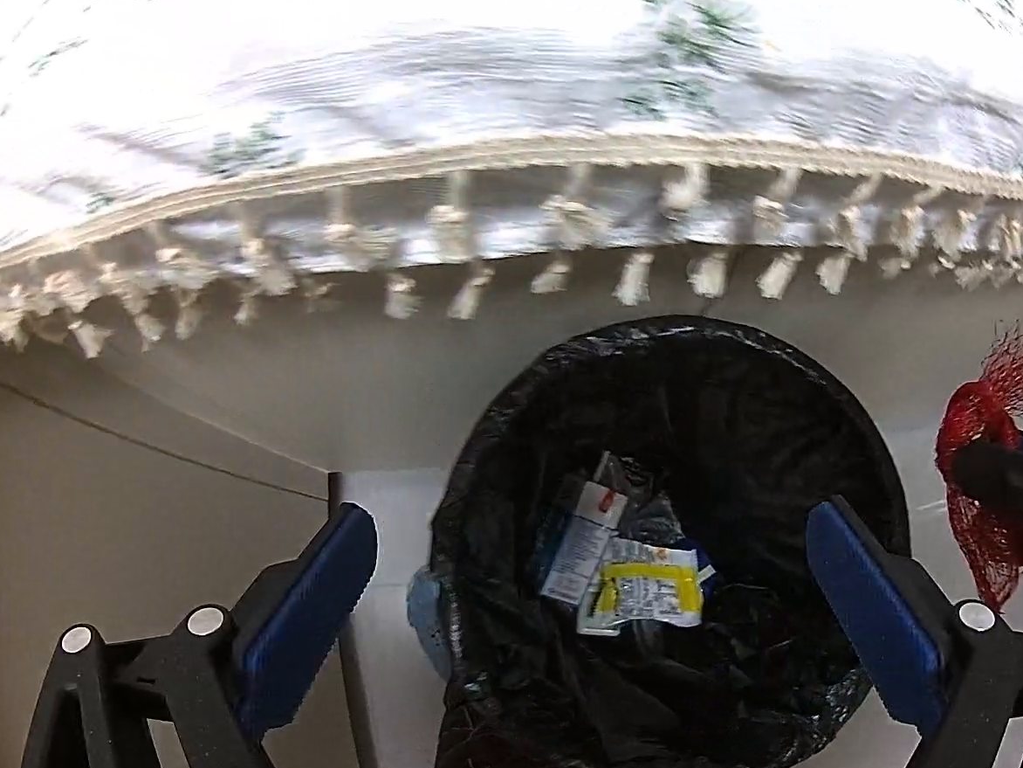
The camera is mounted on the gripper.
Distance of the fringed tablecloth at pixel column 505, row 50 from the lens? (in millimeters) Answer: 101 mm
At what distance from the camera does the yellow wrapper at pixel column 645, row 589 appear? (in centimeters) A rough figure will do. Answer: 44 cm
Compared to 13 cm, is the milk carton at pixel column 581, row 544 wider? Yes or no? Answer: no
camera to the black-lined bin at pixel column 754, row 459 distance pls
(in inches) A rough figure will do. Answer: 16 in
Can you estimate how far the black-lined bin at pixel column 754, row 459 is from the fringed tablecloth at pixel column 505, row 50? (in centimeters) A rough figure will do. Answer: 37 cm
